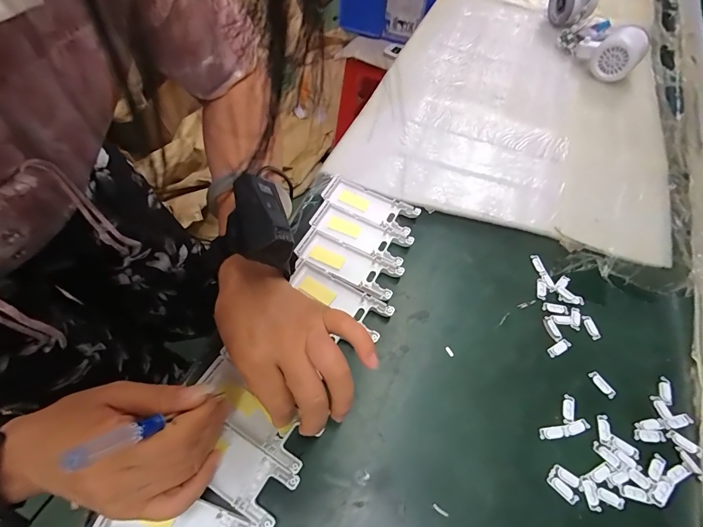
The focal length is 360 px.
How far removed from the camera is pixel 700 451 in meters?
0.281

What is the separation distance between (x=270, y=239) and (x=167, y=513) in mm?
192

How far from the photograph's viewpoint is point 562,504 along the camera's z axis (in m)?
0.265

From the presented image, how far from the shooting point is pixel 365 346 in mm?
245

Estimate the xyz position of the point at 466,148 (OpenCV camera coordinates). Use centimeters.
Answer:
(14.0, -13.9, 43.9)

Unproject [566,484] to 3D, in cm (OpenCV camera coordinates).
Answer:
(16.5, 17.0, 27.1)

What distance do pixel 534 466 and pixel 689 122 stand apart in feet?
1.664

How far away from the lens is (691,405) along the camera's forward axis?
0.985 ft

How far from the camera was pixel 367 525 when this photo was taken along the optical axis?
0.255 m

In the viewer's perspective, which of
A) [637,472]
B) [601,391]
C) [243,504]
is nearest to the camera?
[243,504]

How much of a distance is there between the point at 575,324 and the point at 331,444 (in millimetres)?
252

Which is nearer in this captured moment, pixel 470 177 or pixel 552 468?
pixel 552 468

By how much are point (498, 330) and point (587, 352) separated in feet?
0.267

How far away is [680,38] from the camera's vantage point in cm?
59.8

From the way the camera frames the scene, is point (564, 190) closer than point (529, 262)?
No

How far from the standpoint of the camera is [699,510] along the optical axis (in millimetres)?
262

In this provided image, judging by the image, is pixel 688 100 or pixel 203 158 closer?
pixel 688 100

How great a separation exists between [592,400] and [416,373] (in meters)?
0.151

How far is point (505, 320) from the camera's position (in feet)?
1.121

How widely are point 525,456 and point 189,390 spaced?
0.259 meters

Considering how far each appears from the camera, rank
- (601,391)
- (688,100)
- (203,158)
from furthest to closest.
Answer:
(203,158), (688,100), (601,391)

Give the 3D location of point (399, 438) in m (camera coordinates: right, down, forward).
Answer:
(0.039, 0.144, 0.289)

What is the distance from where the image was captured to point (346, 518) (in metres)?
0.256
